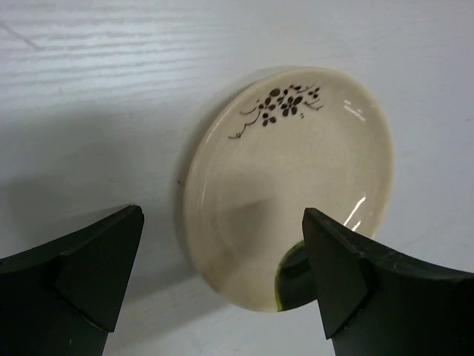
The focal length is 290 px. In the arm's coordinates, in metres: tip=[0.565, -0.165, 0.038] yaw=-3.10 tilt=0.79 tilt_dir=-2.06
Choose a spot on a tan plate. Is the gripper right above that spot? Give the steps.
Tan plate: pixel (301, 141)
Spot straight below the gripper: (206, 202)
Offset right in the image ≈ 0.065 m
Offset up in the image ≈ 0.032 m
Image right, in the arm's axes = (cos(yaw), sin(yaw)) = (cos(-3.10), sin(-3.10)) = (-0.999, -0.042)
Image up, in the arm's axes = (-sin(yaw), cos(yaw)) = (0.042, -0.999)
Move = offset right × image right + offset up × image up = 0.065 × (-0.999, -0.042) + 0.032 × (0.042, -0.999) = (-0.064, -0.035) m
Target = tip + move = (0.565, -0.165) + (-0.064, -0.035) = (0.501, -0.200) m
Distance to move = √((-0.064)² + (-0.035)²) = 0.073 m
Lined up (within 0.02 m)? 0.073 ≥ 0.02, so no
